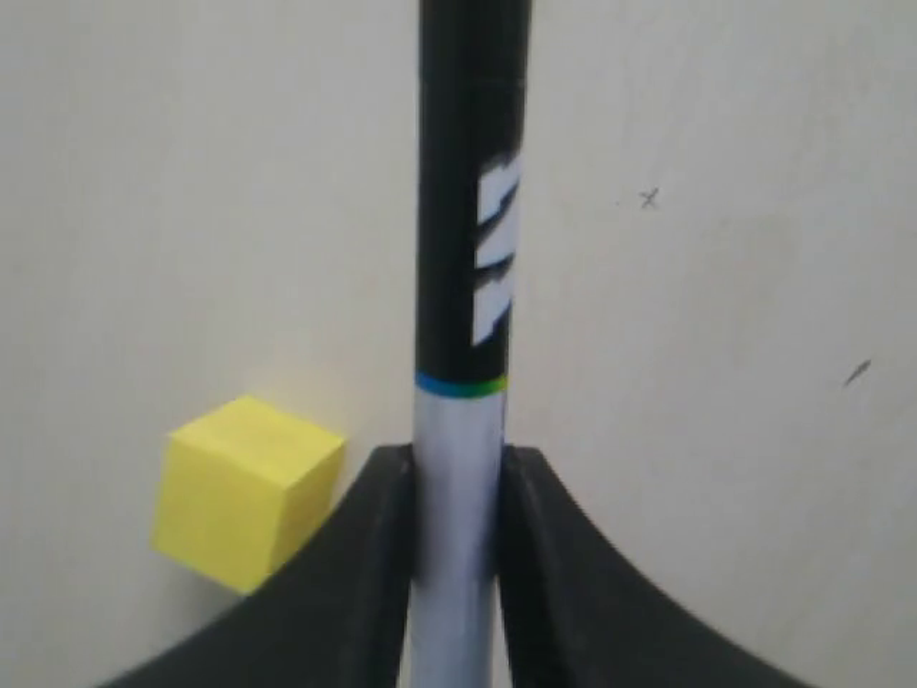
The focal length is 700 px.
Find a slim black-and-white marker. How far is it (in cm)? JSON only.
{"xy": [473, 39], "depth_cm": 8.7}
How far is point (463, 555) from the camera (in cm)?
11.1
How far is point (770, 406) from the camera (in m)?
0.291
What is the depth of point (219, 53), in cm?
33.1
